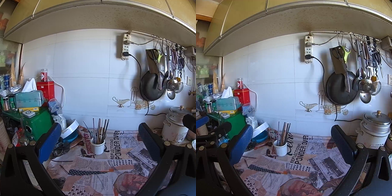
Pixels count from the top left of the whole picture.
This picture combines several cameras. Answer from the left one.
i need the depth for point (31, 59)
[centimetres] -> roughly 64.4 centimetres
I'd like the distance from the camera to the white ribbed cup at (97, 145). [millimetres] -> roughly 492 millimetres
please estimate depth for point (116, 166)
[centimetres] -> roughly 41.9 centimetres
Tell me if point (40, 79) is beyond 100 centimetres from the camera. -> no
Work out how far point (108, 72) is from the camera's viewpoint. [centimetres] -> roughly 63.6 centimetres
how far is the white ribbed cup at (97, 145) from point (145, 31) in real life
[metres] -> roughly 0.852 metres
